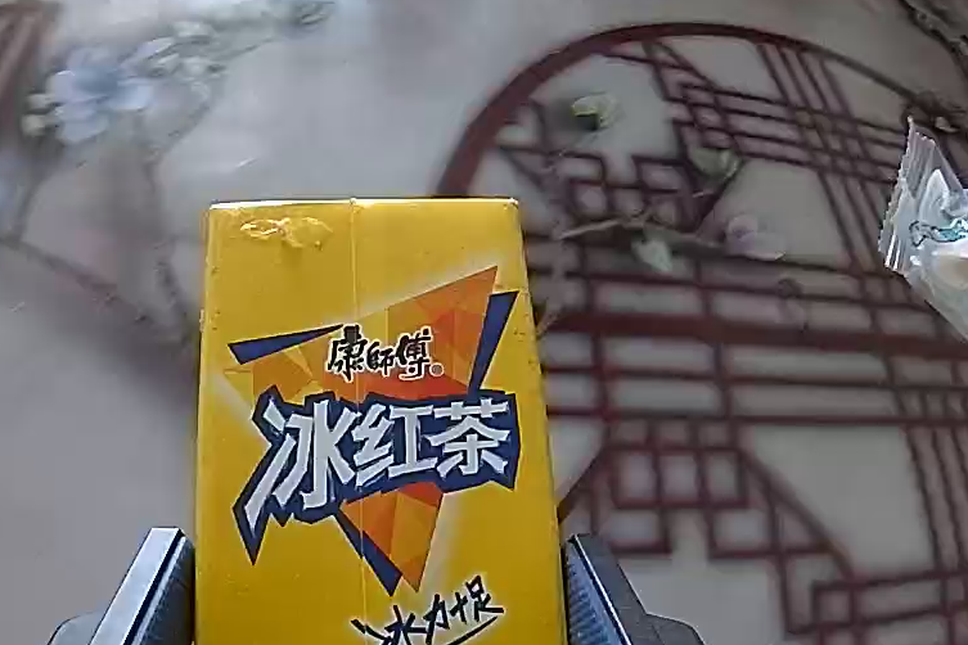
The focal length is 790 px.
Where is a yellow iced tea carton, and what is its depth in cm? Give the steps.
Location: (379, 583)
Endpoints: (195, 599), (562, 590)
Size in the image = sqrt((562 - 195)^2 + (599 - 590)^2) = 367 px
Physical size: about 5.3 cm
Distance from the camera = focal length * physical size / size in the image = 790 * 5.3 / 367 = 11.4 cm
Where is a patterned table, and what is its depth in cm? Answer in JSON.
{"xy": [257, 5], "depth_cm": 36.5}
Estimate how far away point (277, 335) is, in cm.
12.5
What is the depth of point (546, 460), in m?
0.117
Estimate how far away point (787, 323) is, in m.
0.287
